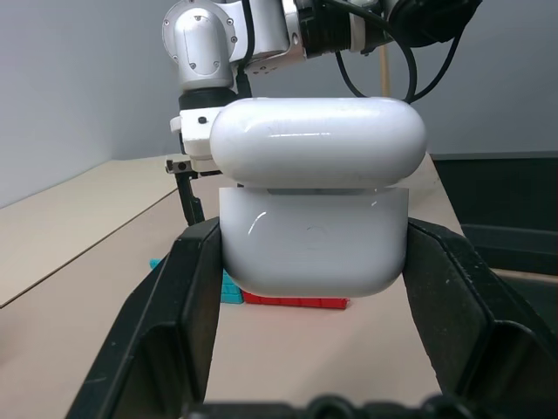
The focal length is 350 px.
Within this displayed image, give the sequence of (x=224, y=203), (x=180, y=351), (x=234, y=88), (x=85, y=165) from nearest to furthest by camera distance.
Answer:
(x=180, y=351) < (x=224, y=203) < (x=234, y=88) < (x=85, y=165)

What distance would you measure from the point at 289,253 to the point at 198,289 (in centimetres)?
2.7

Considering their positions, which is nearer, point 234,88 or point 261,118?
point 261,118

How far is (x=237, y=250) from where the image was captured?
0.293 ft

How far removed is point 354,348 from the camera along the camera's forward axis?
0.18 meters

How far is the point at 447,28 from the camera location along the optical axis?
0.28 meters

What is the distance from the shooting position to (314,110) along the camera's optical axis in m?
0.08

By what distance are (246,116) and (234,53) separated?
23.2 centimetres

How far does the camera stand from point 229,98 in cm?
27.7

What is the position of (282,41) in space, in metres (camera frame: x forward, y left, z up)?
(0.283, -0.002, 0.142)

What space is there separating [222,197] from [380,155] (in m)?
0.04

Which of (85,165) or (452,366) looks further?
(85,165)

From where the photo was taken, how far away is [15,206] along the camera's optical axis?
0.64 metres

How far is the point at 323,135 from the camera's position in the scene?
74mm

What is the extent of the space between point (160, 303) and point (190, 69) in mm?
242

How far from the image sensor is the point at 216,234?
9.0 cm

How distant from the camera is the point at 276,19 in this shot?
0.911 ft

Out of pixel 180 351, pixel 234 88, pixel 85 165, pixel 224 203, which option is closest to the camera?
pixel 180 351

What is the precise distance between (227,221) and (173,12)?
9.76 inches

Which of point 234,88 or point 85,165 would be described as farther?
point 85,165

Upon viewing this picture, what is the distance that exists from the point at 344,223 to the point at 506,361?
0.04 metres

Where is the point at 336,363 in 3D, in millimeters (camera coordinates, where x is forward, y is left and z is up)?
(171, -28, -76)

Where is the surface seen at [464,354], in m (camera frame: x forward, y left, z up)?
(0.064, -0.035, -0.027)
